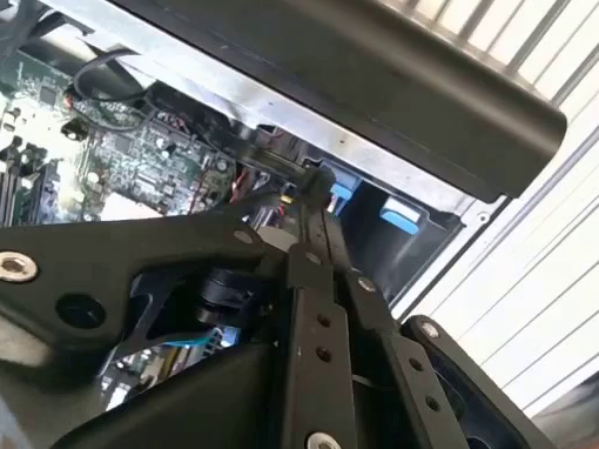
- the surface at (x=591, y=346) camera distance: 16.4 inches
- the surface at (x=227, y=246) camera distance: 4.3 inches
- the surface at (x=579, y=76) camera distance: 11.8 inches
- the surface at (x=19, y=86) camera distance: 13.0 inches
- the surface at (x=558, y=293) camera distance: 15.3 inches
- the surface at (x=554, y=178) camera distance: 13.3 inches
